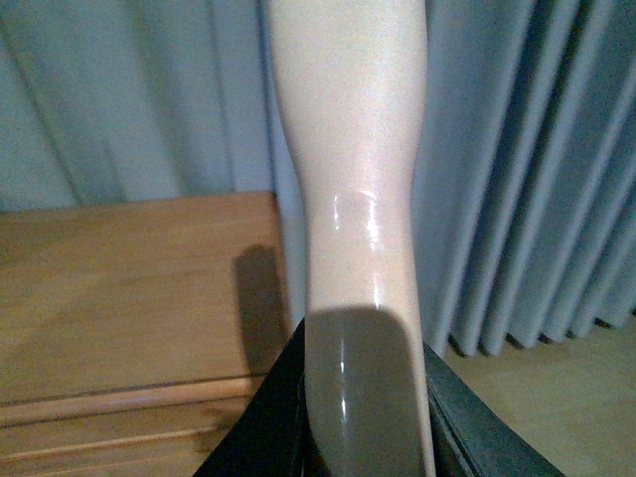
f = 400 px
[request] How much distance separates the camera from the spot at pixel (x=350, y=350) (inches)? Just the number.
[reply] 2.7
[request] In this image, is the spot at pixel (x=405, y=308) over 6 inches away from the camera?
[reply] Nope.
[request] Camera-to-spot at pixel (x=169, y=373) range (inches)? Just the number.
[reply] 15.5
